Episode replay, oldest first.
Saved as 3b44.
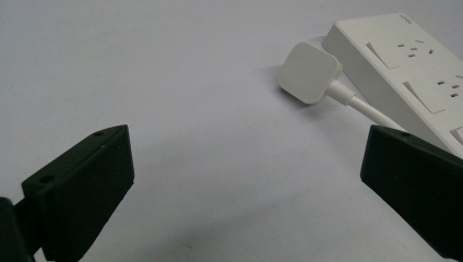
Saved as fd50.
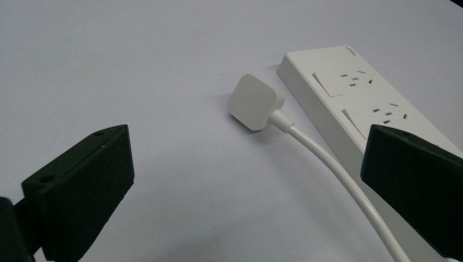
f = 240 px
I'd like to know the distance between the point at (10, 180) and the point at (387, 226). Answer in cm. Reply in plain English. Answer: The estimated distance from the point at (387, 226) to the point at (10, 180) is 24.5 cm.
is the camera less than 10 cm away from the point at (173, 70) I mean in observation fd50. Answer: No.
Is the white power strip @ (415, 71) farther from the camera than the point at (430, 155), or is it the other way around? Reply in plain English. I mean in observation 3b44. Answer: Of the white power strip @ (415, 71) and the point at (430, 155), the camera is farther from the white power strip @ (415, 71).
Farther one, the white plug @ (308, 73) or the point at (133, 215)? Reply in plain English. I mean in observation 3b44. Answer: From the camera's viewpoint, the farther of the white plug @ (308, 73) and the point at (133, 215) is the white plug @ (308, 73).
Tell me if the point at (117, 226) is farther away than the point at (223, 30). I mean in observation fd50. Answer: No.
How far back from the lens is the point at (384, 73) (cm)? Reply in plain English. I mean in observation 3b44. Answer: The point at (384, 73) sits 17.8 cm from the camera.
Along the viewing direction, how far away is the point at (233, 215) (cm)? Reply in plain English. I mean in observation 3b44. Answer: Looking through the camera, the point at (233, 215) is about 13.2 cm away.
